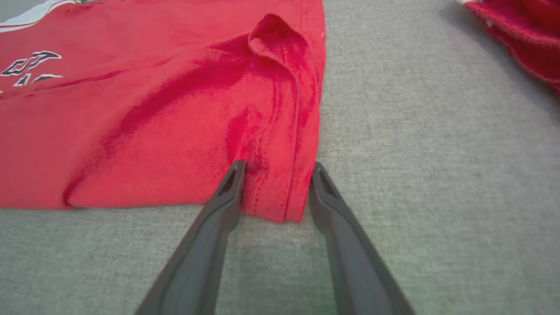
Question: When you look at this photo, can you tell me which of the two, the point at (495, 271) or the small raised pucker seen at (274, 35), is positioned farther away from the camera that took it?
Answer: The small raised pucker seen at (274, 35)

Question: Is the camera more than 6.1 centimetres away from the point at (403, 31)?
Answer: Yes

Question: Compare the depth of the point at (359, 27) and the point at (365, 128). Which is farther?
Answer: The point at (359, 27)

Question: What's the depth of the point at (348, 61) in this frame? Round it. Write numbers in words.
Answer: Thirteen centimetres

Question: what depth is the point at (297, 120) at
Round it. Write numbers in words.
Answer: Eleven centimetres

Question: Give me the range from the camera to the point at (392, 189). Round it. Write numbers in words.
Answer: Nine centimetres

